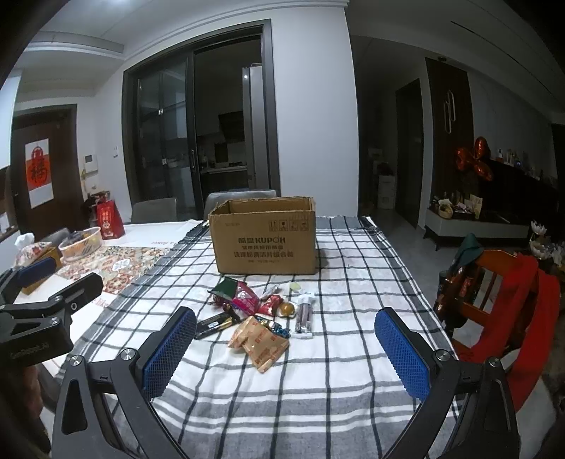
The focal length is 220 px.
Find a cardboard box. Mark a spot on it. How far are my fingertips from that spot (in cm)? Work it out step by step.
Where the fingertips would meet: pixel (287, 303), depth ≈ 12.9 cm
Cardboard box: pixel (257, 236), depth ≈ 46.1 cm
Ahead = object depth − fingertip depth = 46.1 − 12.9 = 33.2 cm
Right of the fingertips ≈ -6.0 cm
Down from the fingertips ≈ -5.0 cm
Distance = √(ahead² + right² + down²) = √(33.2² + (-6.0)² + (-5.0)²) = 34.1 cm
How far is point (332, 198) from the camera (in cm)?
160.4
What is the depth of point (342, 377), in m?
0.250
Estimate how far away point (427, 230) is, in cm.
226.1
